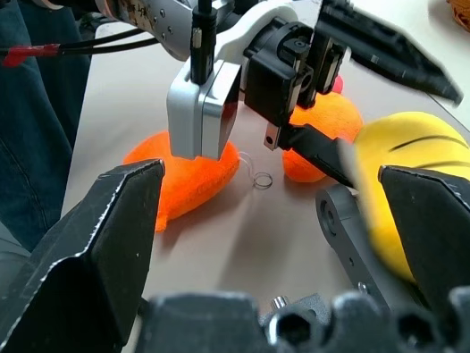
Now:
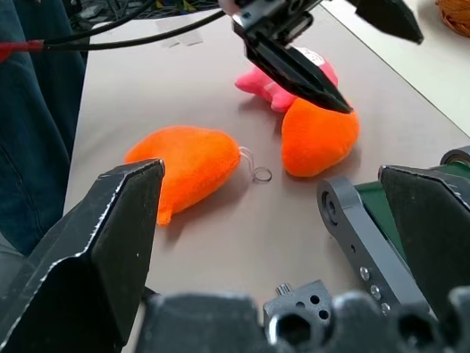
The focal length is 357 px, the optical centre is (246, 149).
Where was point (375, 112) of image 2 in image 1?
[381, 114]
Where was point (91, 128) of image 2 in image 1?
[91, 130]
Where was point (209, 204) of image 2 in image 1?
[207, 210]
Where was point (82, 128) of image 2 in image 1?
[83, 130]
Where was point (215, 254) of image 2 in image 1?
[211, 262]
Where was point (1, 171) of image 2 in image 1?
[7, 171]
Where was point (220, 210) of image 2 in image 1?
[217, 216]
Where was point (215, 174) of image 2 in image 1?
[212, 180]
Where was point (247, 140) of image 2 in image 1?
[247, 144]
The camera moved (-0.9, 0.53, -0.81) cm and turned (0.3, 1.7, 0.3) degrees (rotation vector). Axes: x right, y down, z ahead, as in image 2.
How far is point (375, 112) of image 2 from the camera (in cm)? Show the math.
Same point in image 1: (381, 114)
Lens distortion: small
Without the rotation = (381, 114) rotated by (-0.3, -1.7, -0.3) degrees = (369, 116)
Disparity in x = 369 - 375 = -6 px, too small to triangulate
Estimated depth ≈ 37.9 cm
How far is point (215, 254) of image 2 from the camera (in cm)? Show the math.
Same point in image 1: (211, 262)
Lens distortion: small
Without the rotation = (211, 262) rotated by (-0.3, -1.7, -0.3) degrees = (201, 265)
Disparity in x = 201 - 215 = -14 px
Pixels from centre = 201 - 246 = -45 px
Depth = (focal length · move right - pixels from centre · move ahead) / disparity = (357 · (-0.9) - (-45) · (-0.81)) / (-14) = (-321.3 - 36.45) / (-14) = -357.75 / (-14) = 25.6 cm
